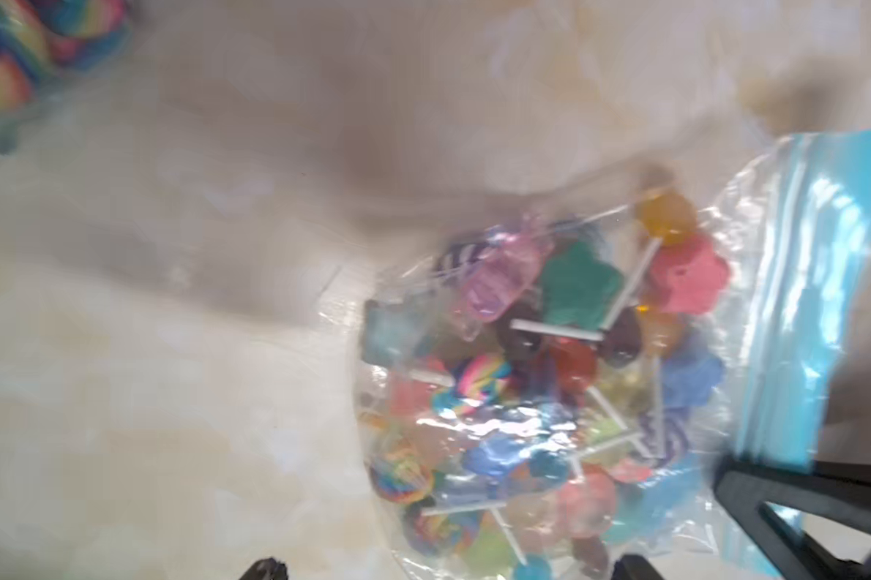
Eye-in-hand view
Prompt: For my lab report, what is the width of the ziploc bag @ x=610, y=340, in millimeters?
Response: Something like 154 millimeters.

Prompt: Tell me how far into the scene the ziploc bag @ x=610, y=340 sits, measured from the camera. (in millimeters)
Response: Approximately 136 millimeters.

